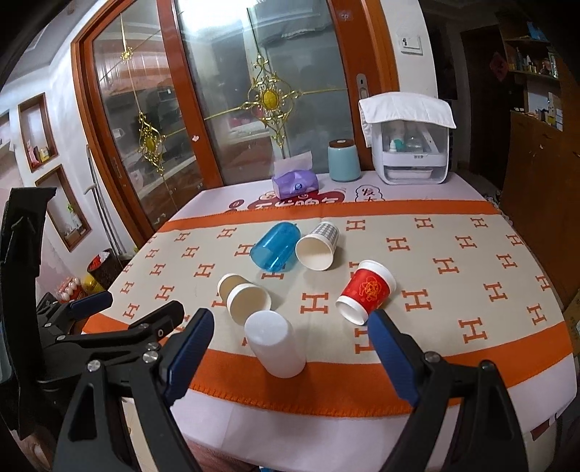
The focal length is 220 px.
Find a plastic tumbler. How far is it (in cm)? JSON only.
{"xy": [272, 253], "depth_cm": 40.5}
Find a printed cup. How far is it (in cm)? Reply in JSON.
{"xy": [371, 284], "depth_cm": 29.0}
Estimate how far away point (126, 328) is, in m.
0.375
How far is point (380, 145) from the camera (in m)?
0.570
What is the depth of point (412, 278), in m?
0.350
